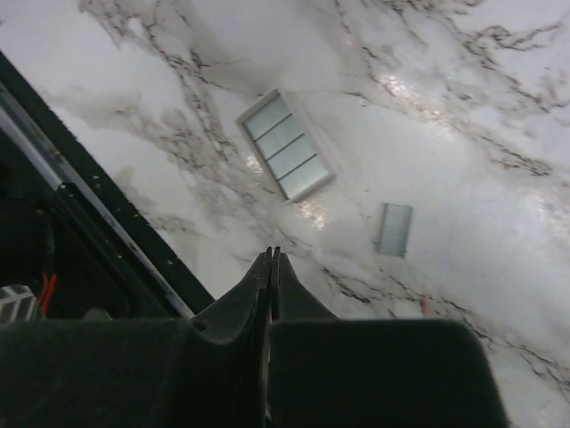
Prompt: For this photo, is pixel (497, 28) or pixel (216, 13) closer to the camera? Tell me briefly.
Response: I'd say pixel (497, 28).

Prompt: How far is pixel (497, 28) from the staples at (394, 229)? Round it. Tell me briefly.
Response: Roughly 4 inches.

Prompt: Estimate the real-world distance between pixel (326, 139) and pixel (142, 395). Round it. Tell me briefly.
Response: It's about 7 inches.

